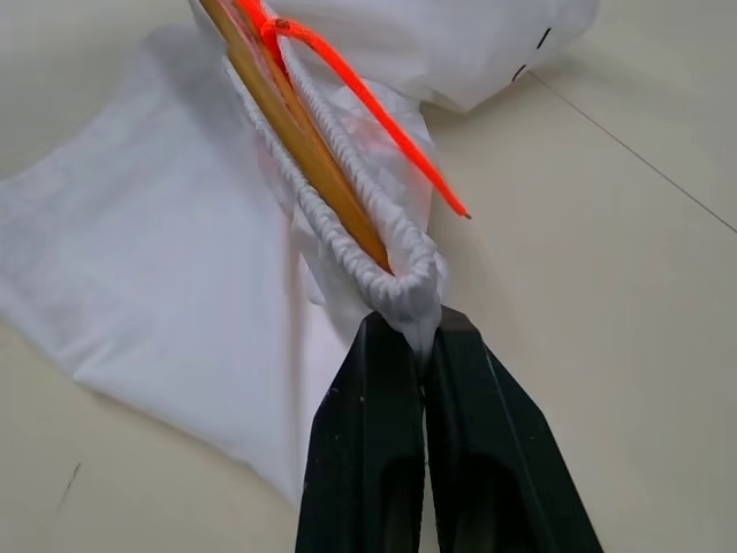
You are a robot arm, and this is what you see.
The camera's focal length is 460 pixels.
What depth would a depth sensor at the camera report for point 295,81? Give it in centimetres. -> 11.9
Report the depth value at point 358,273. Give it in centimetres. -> 7.7
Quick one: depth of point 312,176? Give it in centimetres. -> 9.6
